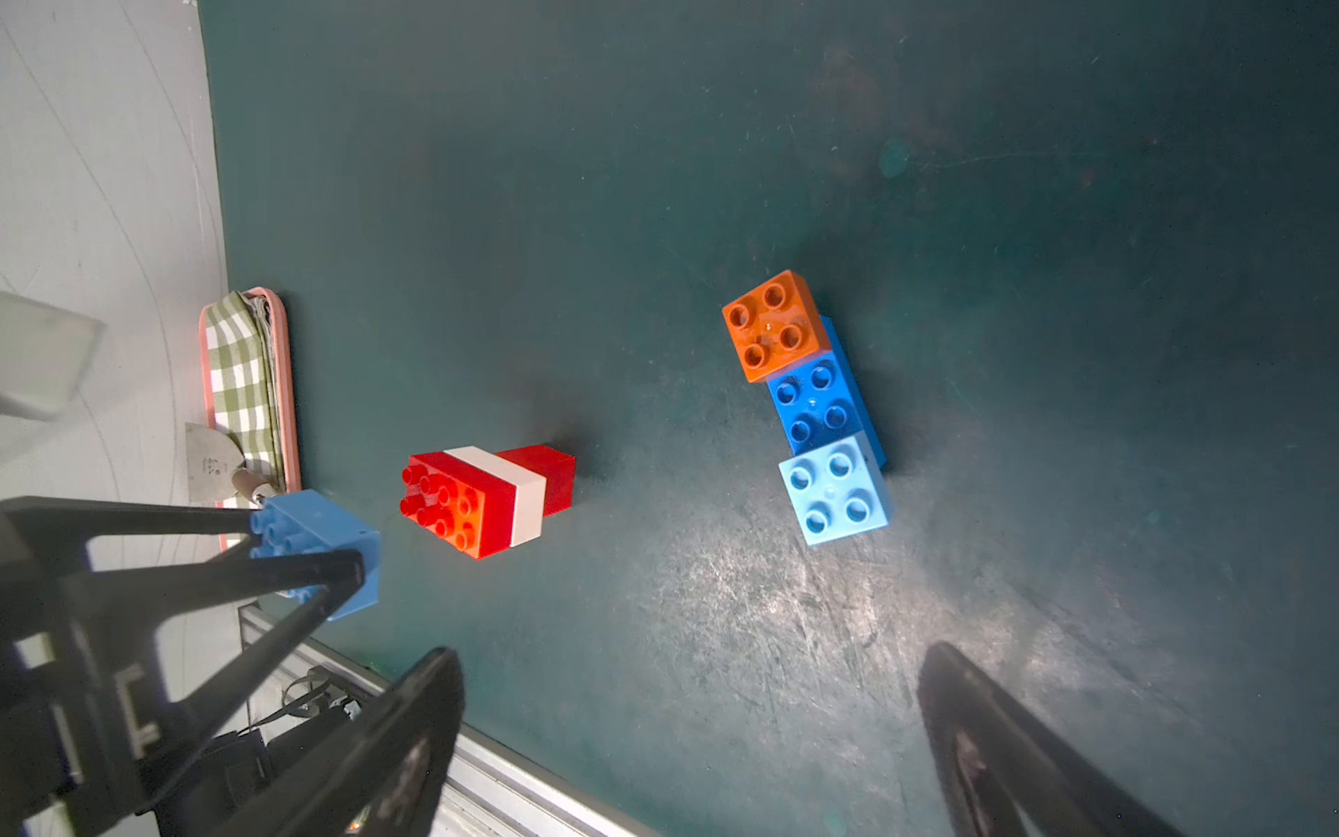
Input: teleop here, will the blue brick at x=834, y=483 fit between the pads at 8 centimeters open?
Output: Yes
